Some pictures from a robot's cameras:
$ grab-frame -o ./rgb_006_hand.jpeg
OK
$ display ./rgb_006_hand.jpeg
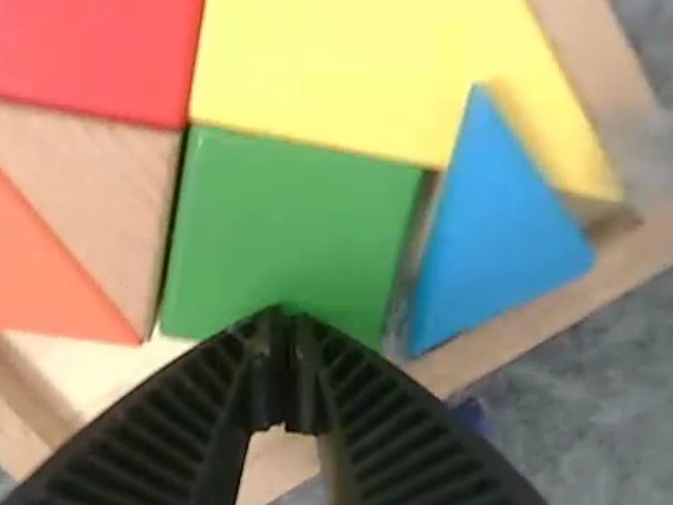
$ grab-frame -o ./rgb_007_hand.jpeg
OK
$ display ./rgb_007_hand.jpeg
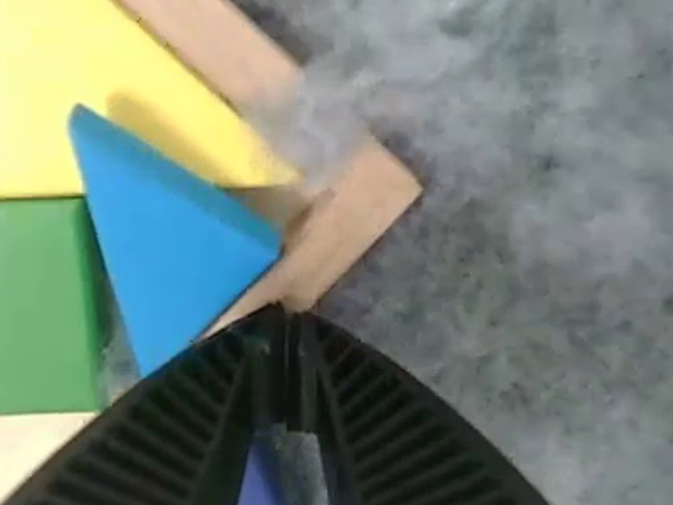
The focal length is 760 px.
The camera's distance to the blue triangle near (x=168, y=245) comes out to 11.0 cm.
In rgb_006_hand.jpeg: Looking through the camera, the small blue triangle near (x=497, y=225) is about 11.4 cm away.
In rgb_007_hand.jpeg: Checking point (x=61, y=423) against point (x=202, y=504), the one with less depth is point (x=202, y=504).
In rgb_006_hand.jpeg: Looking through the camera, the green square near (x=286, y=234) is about 11.6 cm away.
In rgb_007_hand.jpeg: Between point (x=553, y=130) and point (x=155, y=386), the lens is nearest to point (x=155, y=386).
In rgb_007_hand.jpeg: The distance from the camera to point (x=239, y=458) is 11.0 cm.
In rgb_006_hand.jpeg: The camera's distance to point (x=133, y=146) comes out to 10.9 cm.
